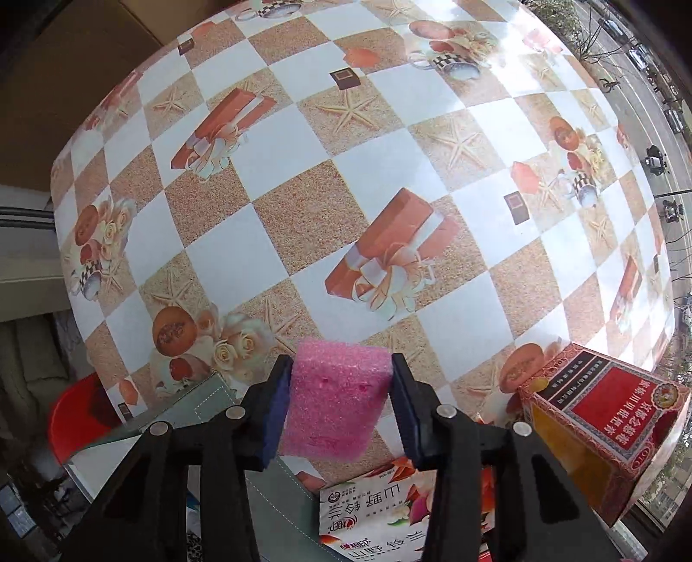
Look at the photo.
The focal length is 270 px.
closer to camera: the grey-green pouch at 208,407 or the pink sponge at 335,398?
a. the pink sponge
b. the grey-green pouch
a. the pink sponge

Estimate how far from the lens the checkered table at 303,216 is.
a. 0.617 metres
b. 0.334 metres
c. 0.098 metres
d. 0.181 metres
d. 0.181 metres

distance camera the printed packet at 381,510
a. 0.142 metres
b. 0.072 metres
a. 0.142 metres

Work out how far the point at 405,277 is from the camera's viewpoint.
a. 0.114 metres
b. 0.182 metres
b. 0.182 metres

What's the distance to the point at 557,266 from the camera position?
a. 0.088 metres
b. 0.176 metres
b. 0.176 metres

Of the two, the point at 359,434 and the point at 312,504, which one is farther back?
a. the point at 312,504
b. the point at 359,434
a. the point at 312,504

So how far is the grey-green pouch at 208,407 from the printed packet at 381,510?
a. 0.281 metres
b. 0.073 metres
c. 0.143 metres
c. 0.143 metres

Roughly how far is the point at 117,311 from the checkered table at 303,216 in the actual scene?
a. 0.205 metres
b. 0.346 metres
a. 0.205 metres

